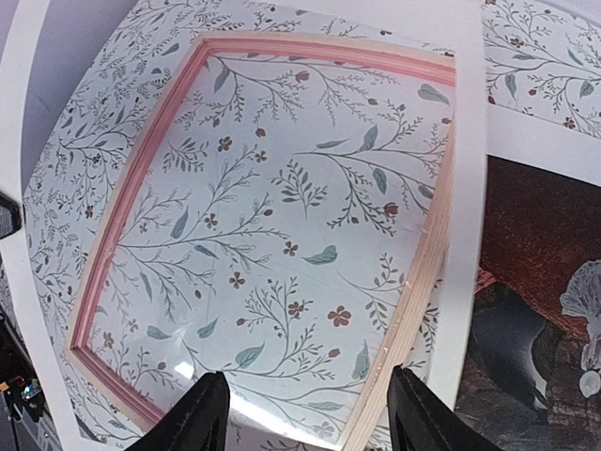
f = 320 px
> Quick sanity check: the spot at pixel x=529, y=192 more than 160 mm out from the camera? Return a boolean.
true
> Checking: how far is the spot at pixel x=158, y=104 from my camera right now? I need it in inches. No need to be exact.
about 13 in
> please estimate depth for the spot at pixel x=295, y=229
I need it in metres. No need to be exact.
about 0.27 m
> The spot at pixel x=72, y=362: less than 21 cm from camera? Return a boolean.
false
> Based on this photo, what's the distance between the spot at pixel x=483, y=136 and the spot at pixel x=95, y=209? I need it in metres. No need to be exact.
about 0.43 m
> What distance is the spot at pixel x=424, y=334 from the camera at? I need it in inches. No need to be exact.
about 9 in
